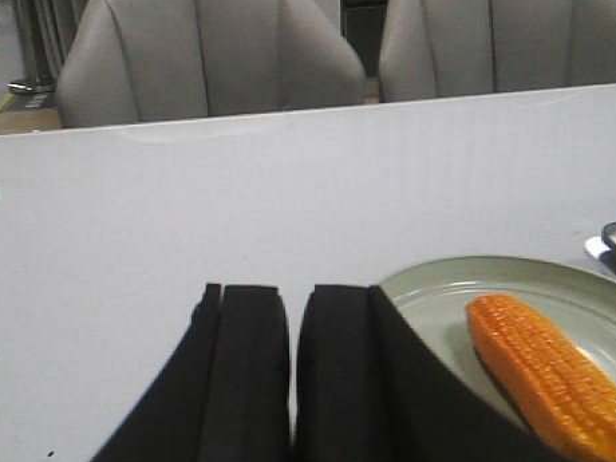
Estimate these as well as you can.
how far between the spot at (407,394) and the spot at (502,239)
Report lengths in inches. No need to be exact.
19 in.
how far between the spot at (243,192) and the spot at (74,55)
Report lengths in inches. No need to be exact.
20 in.
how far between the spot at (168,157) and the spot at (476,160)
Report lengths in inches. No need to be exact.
13 in.
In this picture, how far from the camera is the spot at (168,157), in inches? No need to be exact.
29 in.
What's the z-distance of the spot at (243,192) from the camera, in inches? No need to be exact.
26 in.
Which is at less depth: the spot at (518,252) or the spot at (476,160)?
The spot at (518,252).
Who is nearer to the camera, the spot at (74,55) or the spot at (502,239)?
The spot at (502,239).
